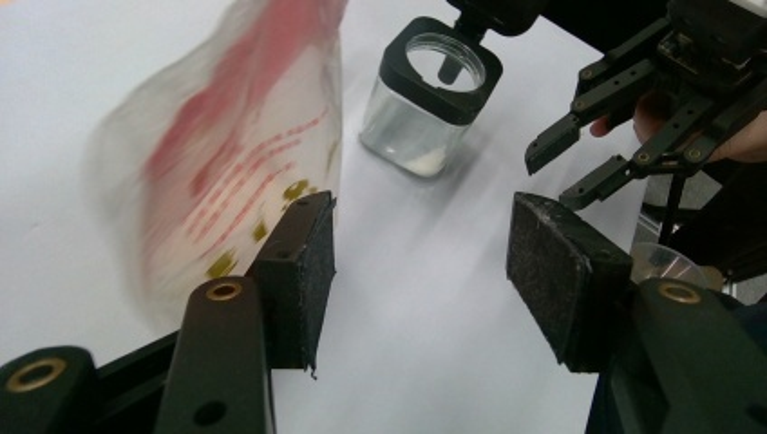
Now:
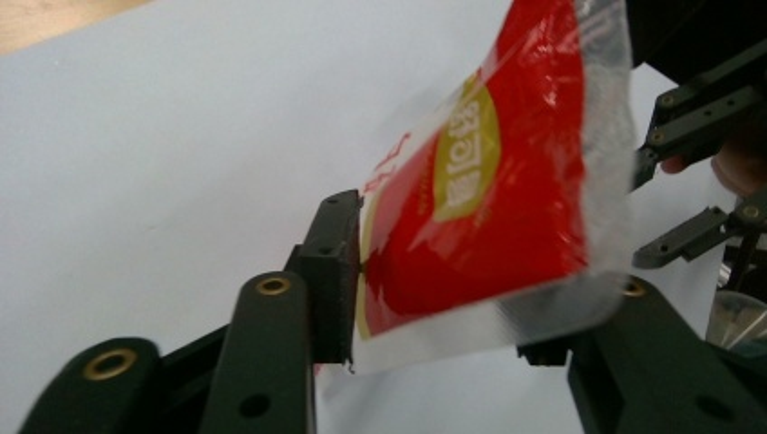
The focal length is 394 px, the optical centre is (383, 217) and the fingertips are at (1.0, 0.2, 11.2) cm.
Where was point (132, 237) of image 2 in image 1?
[14, 237]
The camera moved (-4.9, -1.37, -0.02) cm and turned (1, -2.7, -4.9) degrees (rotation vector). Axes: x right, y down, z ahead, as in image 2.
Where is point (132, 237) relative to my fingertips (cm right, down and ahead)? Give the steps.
Match in image 1: (14, 237)
Lens distortion: small
Corrected for the turn = (14, 237) rotated by (-1, 2.7, 4.9) degrees = (47, 213)
Parallax in x = 47 - 132 = -85 px
Pixels from centre = 47 - 383 = -336 px
Depth = (focal length * move right - pixels from centre * move ahead) / parallax = (394 * (-4.9) - (-336) * (-0.02)) / (-85) = (-1930.6 - 6.72) / (-85) = -1937.32 / (-85) = 22.8 cm
Right of the camera = (x - centre x) * depth / focal length = (132 - 383) * 22.8 / 394 = -14.5 cm
Down from the camera = (y - centre y) * depth / focal length = (237 - 217) * 22.8 / 394 = 1.2 cm
Offset = (right, down, depth) - fingertips = (-14.5, 1.2, 22.8) - (1.0, 0.2, 11.2) = (-15.5, 1.0, 11.6) cm
Is that point where the fingertips would close? no
